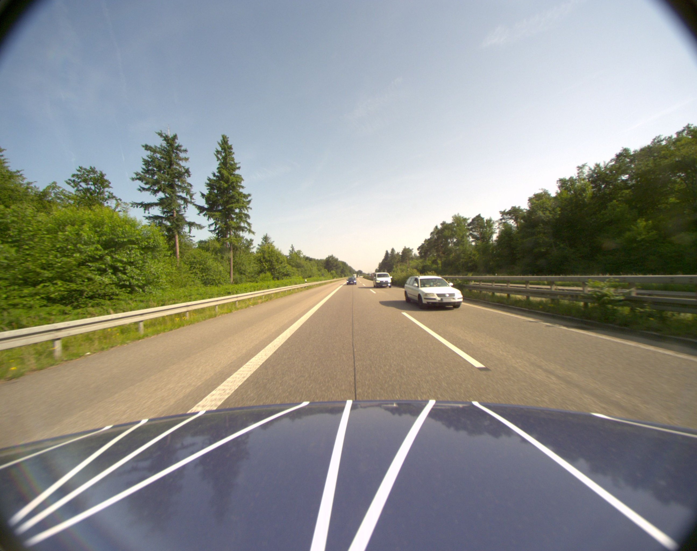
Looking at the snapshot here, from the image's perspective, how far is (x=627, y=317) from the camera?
5.95 metres

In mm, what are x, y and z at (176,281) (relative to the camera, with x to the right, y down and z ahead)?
(-20577, 433, 29063)

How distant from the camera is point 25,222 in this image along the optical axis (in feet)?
25.3

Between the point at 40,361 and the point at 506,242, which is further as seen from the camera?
the point at 506,242

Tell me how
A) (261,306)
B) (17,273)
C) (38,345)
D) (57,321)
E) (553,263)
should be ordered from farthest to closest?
(553,263) > (261,306) > (17,273) > (57,321) > (38,345)

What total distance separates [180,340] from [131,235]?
598 cm

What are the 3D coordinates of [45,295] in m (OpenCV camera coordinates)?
(-8.44, 0.47, 6.80)

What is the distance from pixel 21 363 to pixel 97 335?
3.84 feet

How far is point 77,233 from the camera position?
28.1ft

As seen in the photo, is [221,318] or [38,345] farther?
[221,318]

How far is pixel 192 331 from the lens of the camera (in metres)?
8.24

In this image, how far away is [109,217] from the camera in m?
9.83

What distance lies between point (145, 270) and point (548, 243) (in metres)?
55.2

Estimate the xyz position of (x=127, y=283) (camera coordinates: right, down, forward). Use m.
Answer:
(-8.68, 0.19, 9.54)

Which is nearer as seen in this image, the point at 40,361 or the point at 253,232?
the point at 40,361

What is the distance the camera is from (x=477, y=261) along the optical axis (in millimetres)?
65755

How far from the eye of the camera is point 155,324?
7.58m

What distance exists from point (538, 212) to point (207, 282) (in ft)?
169

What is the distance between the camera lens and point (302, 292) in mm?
26387

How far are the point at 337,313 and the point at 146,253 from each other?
9.72 metres

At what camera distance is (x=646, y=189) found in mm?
32516

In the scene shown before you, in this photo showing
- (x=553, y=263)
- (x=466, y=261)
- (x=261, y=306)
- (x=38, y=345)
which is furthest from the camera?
(x=466, y=261)

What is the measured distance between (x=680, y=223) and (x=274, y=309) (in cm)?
4362
